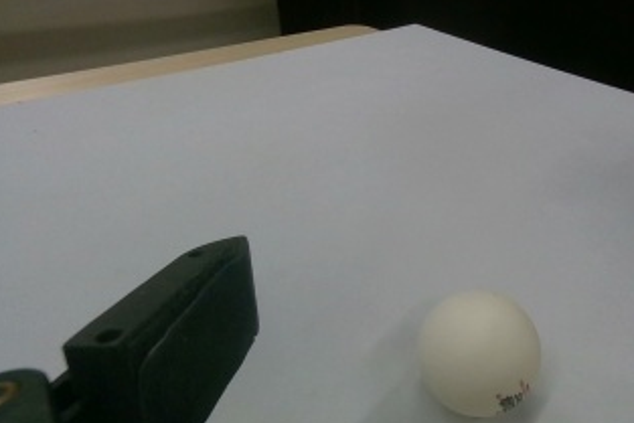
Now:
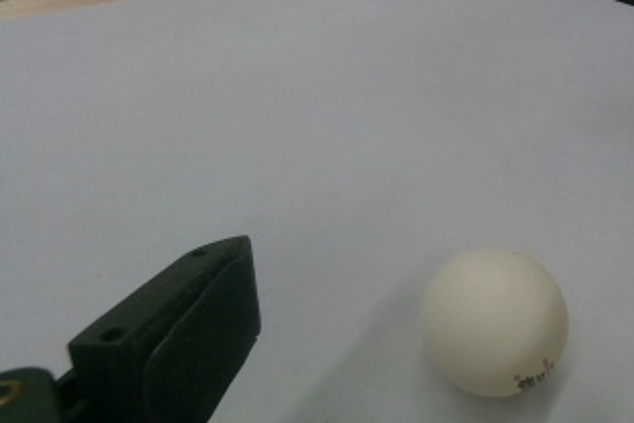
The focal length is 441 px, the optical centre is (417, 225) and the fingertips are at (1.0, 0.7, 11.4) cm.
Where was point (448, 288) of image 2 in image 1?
[439, 323]
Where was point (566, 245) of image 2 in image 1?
[543, 291]
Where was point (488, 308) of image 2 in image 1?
[474, 337]
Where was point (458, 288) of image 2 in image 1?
[448, 322]
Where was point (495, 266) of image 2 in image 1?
[479, 303]
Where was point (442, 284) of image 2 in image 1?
[434, 321]
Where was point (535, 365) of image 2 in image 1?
[514, 385]
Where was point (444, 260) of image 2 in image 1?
[435, 303]
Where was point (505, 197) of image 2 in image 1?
[489, 249]
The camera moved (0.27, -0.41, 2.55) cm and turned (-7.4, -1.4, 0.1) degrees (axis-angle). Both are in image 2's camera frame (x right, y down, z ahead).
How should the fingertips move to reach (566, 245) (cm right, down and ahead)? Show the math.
In image 1: (543, 291)
Lens distortion: small
With the camera's turn undone = (543, 291) rotated by (7.4, 1.4, -0.1) degrees = (553, 234)
Shift in x = 553 − 566 = -13 px
Pixels from centre = 553 − 417 = 136 px
Depth = (focal length × move right − pixels from centre × move ahead) ÷ shift = (441 × 0.27 − 136 × 2.55) ÷ (-13) = (119.07 − 346.8) ÷ (-13) = -227.73 ÷ (-13) = 17.5 cm
Right of the camera = (x − centre x) × depth ÷ focal length = (566 − 417) × 17.5 ÷ 441 = 5.9 cm
Down from the camera = (y − centre y) × depth ÷ focal length = (245 − 225) × 17.5 ÷ 441 = 0.8 cm
From the fingertips = (right, down, depth) − fingertips = (5.9, 0.8, 17.5) − (1.0, 0.7, 11.4) = (4.9, 0.1, 6.1) cm
Between the fingers? no
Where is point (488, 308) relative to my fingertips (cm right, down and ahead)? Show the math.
In image 1: (474, 337)
Lens distortion: small
With the camera's turn undone = (474, 337) rotated by (7.4, 1.4, -0.1) degrees = (484, 278)
Shift in y = 278 − 308 = -30 px
Pixels from centre = 278 − 225 = 53 px
Depth = (focal length × move down − pixels from centre × move ahead) ÷ shift = (441 × (-0.41) − 53 × 2.55) ÷ (-30) = (-180.81 − 135.15) ÷ (-30) = -315.96 ÷ (-30) = 10.5 cm
Right of the camera = (x − centre x) × depth ÷ focal length = (488 − 417) × 10.5 ÷ 441 = 1.7 cm
Down from the camera = (y − centre y) × depth ÷ focal length = (308 − 225) × 10.5 ÷ 441 = 2.0 cm
From the fingertips = (right, down, depth) − fingertips = (1.7, 2.0, 10.5) − (1.0, 0.7, 11.4) = (0.7, 1.3, -0.9) cm
Between the fingers? yes
